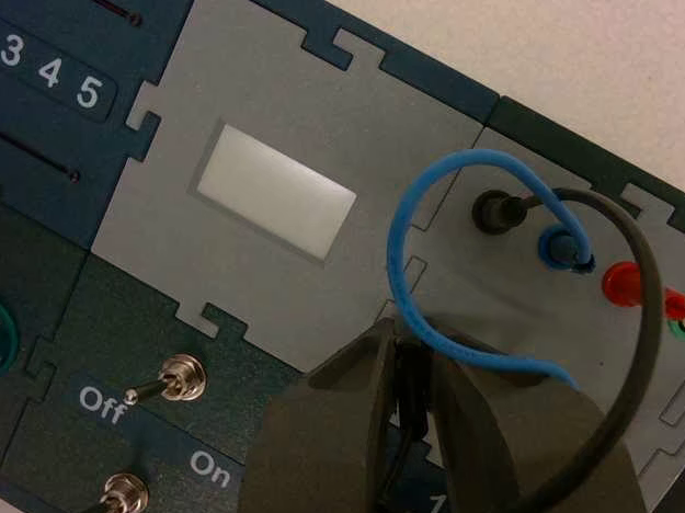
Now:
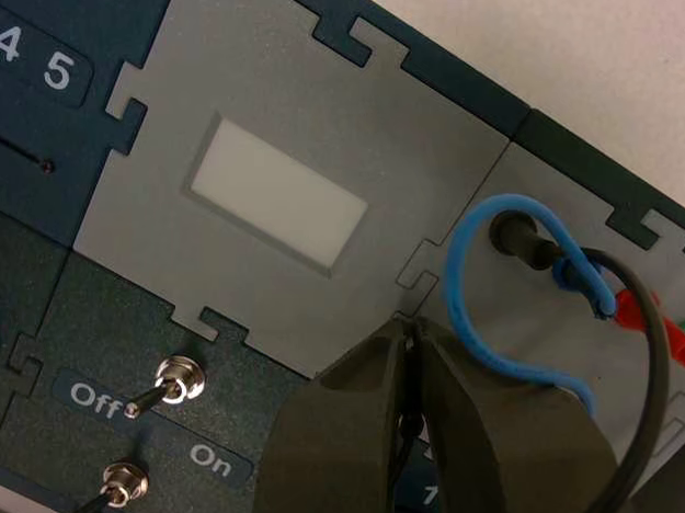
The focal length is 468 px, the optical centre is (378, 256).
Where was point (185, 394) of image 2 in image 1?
[186, 392]
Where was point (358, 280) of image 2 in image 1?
[350, 269]
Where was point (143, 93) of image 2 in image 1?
[157, 106]
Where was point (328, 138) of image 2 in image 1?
[317, 135]
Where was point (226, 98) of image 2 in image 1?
[228, 105]
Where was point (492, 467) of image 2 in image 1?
on the gripper
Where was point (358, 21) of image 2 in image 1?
[340, 31]
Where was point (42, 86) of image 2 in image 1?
[74, 106]
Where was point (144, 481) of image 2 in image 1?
[144, 494]
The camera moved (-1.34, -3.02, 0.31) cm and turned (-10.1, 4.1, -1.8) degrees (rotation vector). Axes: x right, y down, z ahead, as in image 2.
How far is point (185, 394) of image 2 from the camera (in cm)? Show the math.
In image 1: (186, 392)
Lens distortion: small
Corrected for the turn = (186, 392) rotated by (10.1, -4.1, 1.8) degrees = (150, 302)
Parallax in y = 302 - 394 = -92 px
Pixels from centre = 302 - 256 = 46 px
Depth = (focal length · move down - pixels from centre · move ahead) / parallax = (468 · (-3.02) - 46 · 0.31) / (-92) = (-1413.36 - 14.26) / (-92) = -1427.62 / (-92) = 15.5 cm
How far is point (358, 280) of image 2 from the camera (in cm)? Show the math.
In image 1: (350, 269)
Lens distortion: small
Corrected for the turn = (350, 269) rotated by (10.1, -4.1, 1.8) degrees = (317, 184)
Parallax in y = 184 - 280 = -96 px
Pixels from centre = 184 - 256 = -72 px
Depth = (focal length · move down - pixels from centre · move ahead) / parallax = (468 · (-3.02) - (-72) · 0.31) / (-96) = (-1413.36 - (-22.32)) / (-96) = -1391.04 / (-96) = 14.5 cm
